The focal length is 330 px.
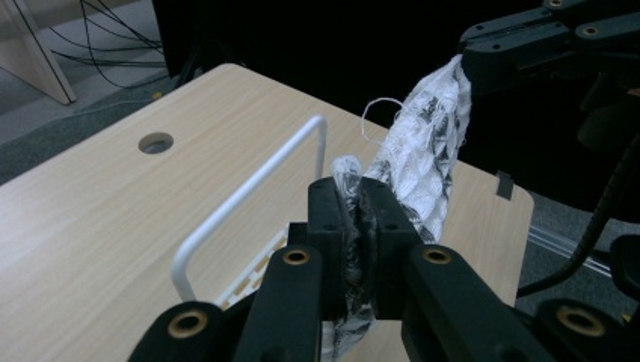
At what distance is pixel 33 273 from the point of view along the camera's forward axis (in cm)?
33.8

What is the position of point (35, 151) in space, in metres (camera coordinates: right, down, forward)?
(-1.115, -0.116, 1.272)

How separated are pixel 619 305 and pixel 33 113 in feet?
7.786

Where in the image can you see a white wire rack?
(249,187)

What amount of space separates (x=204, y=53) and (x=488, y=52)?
1.516 metres

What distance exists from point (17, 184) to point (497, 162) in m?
1.224

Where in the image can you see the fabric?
[429, 144]

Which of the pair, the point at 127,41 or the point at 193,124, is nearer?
the point at 193,124

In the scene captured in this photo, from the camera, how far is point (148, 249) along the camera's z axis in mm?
369

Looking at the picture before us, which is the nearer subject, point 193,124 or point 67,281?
point 67,281

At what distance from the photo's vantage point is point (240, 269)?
36.4 cm

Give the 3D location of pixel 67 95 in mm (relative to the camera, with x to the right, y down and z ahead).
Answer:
(-1131, -383, 1452)

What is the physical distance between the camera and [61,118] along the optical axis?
1411 mm

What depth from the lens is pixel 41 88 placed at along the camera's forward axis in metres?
1.502

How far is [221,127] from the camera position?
0.521 m

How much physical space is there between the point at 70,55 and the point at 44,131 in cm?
60.9

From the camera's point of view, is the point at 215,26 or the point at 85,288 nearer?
the point at 85,288

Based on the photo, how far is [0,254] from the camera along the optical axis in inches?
13.77

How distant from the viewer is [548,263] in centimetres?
113.8
